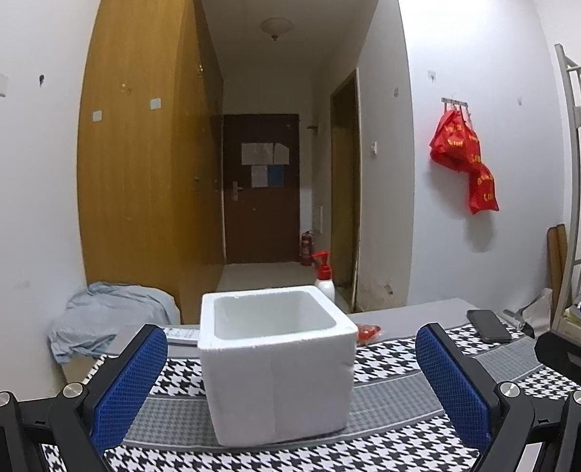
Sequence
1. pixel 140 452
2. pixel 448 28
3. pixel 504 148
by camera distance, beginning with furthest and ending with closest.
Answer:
pixel 504 148 → pixel 448 28 → pixel 140 452

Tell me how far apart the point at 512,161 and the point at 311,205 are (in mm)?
2793

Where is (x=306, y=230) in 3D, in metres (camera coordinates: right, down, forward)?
(0.225, -0.074, 4.196)

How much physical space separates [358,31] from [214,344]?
2.569 metres

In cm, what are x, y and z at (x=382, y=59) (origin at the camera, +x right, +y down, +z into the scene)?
(61.3, -118.0, 168.5)

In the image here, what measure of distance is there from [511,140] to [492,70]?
500 millimetres

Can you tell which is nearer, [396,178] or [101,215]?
[101,215]

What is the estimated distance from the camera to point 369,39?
1.821 m

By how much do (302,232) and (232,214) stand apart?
100.8cm

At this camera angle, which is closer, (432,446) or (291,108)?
(432,446)

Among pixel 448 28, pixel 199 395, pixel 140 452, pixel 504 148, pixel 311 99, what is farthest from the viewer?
pixel 311 99

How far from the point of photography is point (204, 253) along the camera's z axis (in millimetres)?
2490

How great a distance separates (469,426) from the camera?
0.061m

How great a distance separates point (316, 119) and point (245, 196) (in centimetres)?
139.7

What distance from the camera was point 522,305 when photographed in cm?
175.9

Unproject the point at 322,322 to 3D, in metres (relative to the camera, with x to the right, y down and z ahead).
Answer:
(0.043, 0.116, 0.392)

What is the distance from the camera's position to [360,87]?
211.2 centimetres

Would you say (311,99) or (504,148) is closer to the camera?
(504,148)

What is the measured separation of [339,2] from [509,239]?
2.194 metres

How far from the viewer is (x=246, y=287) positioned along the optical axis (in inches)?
126.23

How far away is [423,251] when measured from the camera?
1.560 metres

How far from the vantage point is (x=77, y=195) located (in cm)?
136.1

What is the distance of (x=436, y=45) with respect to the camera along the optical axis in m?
1.377
